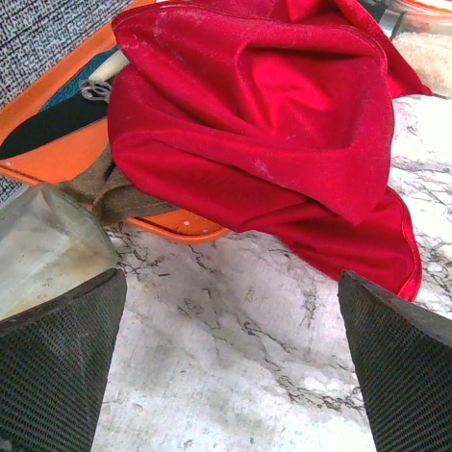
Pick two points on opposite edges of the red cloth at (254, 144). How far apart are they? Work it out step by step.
True size ≈ 16.4 cm
Opposite edges: (109, 138), (390, 150)
Size in the image = sqrt((390 - 109)^2 + (150 - 138)^2) = 281 px
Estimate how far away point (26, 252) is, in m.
0.239
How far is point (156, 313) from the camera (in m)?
0.226
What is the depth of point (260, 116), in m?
0.253
